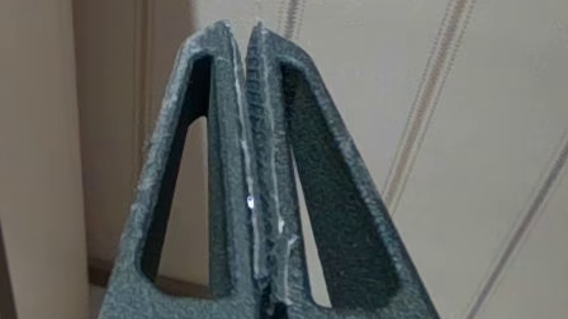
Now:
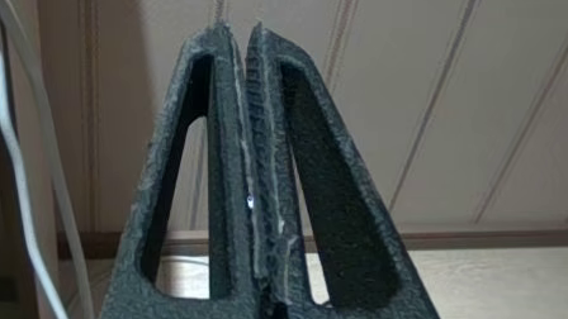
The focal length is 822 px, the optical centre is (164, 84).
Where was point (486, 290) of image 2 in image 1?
out of view
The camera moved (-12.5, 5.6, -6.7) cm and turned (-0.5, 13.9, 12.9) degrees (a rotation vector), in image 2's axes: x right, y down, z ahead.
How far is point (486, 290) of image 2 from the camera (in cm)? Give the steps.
In image 1: out of view, so can't triangulate
Depth by eye: about 101.9 cm
